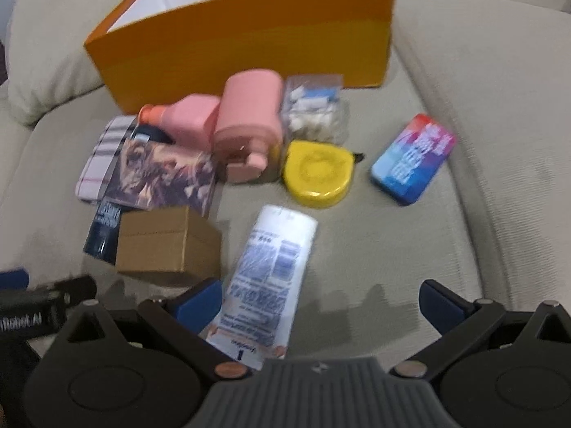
To reach the horizontal middle of the picture, the brown carton at pixel (166, 246) must slide right.
The side of the image the brown carton at pixel (166, 246) must move toward to reach the white tube is the right.
If the robot picked up the yellow disc, it would carry it to the brown carton at pixel (166, 246) by moving it to the left in the frame.
Horizontal move in the image needed to bring the orange box at pixel (291, 7) to the brown carton at pixel (166, 246): left.
The answer for where the white tube is vertically in the image relative to the yellow disc is down.
Vertical direction in the photo, the yellow disc to the brown carton at pixel (166, 246): down.
The way the white tube must go, vertically in the frame, to land at the orange box at pixel (291, 7) is up.
